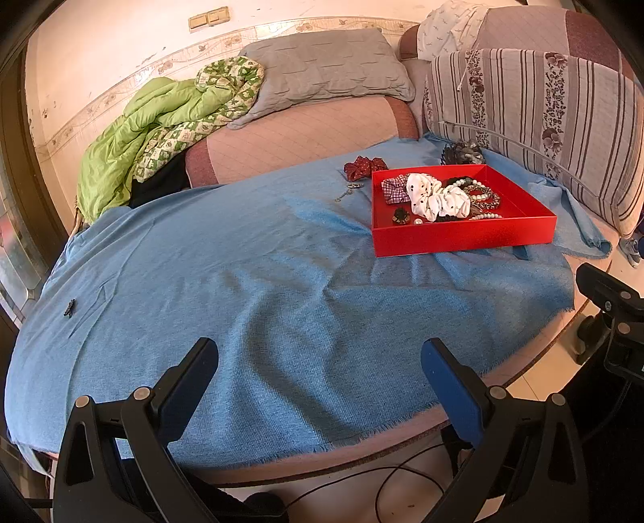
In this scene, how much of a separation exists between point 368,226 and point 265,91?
612 mm

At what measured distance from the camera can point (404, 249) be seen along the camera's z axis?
0.258 metres

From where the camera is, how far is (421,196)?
11.94 inches

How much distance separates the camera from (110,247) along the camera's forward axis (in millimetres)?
450

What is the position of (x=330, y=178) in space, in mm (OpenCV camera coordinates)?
(22, -200, 518)

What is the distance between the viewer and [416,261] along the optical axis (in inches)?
9.88

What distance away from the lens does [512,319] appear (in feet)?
0.581

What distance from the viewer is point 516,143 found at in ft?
1.355

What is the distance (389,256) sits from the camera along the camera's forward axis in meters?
0.267

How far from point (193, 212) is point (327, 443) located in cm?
55.2

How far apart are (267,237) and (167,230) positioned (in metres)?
0.286

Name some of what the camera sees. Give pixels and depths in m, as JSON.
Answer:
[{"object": "blue cloth", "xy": [242, 282], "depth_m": 0.278}]

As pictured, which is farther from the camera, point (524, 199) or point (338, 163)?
point (338, 163)

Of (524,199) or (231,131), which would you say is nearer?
(524,199)

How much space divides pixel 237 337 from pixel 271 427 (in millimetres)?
87

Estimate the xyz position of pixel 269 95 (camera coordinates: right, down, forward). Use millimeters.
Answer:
(-157, -536, 614)

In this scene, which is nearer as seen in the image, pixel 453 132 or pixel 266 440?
pixel 266 440

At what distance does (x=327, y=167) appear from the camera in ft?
1.941
